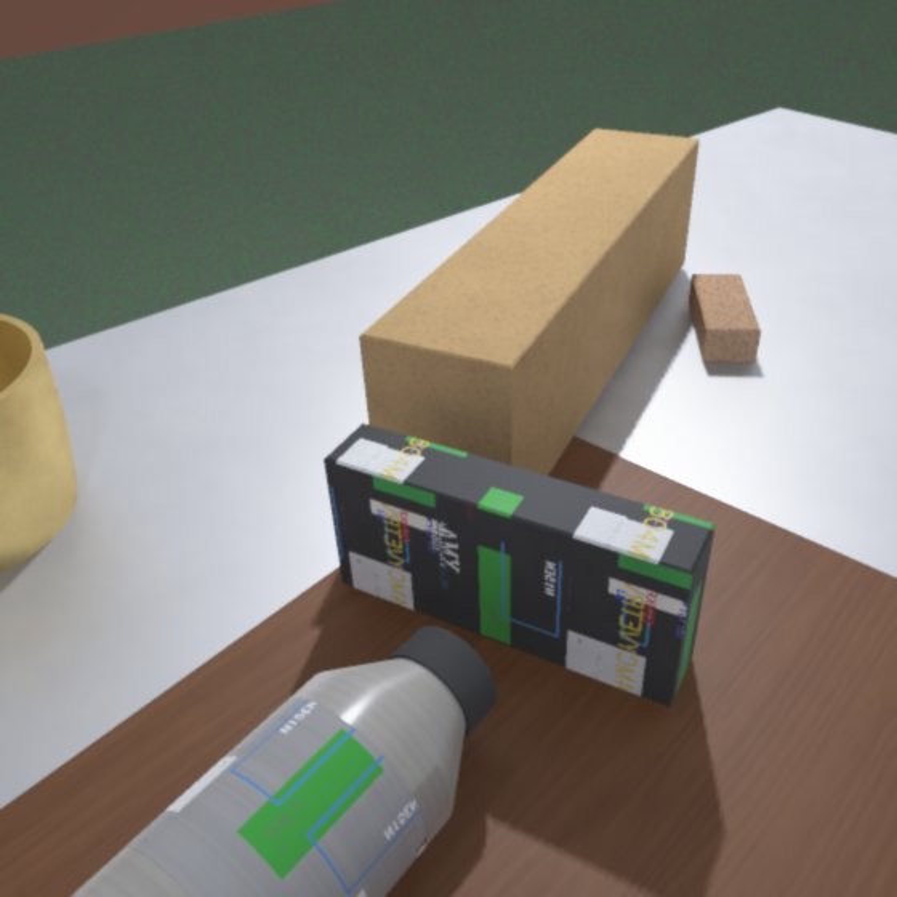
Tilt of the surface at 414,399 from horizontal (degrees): 90°
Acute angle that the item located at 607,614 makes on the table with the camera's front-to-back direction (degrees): 60°
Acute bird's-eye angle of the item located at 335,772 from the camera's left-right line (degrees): 52°
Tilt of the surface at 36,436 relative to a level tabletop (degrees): 88°
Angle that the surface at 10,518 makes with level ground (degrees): 84°
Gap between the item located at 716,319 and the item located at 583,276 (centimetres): 1.3 centimeters
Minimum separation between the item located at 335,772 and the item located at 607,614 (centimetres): 3.2 centimeters
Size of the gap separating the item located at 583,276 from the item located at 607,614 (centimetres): 2.7 centimeters
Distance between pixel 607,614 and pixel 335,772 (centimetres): 9.7 centimeters
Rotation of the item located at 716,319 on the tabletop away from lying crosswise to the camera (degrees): 84°
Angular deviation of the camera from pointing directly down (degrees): 54°
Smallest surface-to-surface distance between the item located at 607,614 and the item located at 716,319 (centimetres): 18.4 centimeters
